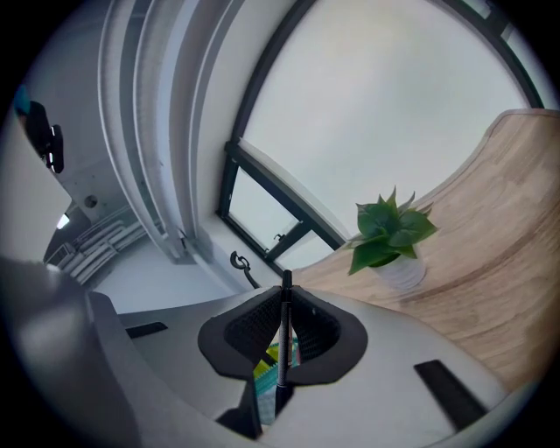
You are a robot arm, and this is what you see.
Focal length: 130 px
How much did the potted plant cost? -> The photo doesn't show what the plant cost, so I can't tell.
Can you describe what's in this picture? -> A wide-angle, tilted view from a gripper with black fingers shows a green plant in a white pot on a wood-grain surface, with dark-framed windows behind it.
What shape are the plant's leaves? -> Broad with pointed tips.
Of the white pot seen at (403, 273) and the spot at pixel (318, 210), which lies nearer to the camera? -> white pot seen at (403, 273)
